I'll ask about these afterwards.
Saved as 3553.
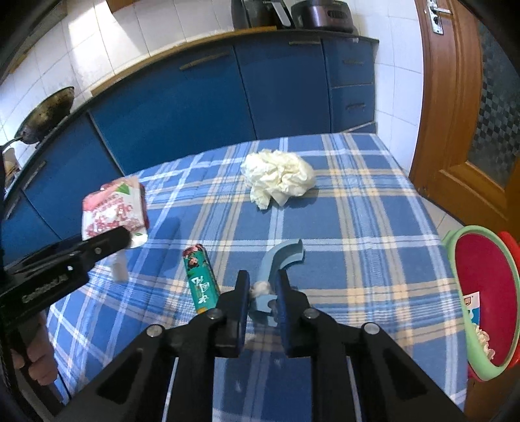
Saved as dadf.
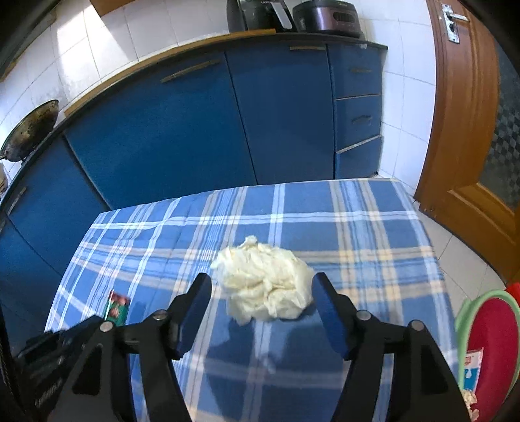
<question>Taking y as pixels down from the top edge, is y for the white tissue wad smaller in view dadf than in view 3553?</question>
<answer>No</answer>
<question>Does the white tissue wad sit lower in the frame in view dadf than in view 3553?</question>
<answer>Yes</answer>
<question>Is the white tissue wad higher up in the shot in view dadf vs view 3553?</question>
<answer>No</answer>
